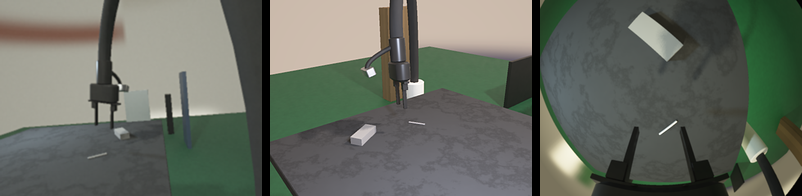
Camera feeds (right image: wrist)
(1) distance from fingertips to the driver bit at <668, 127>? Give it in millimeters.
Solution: 87 millimeters.
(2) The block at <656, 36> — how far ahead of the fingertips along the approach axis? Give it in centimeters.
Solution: 5.4 centimeters.
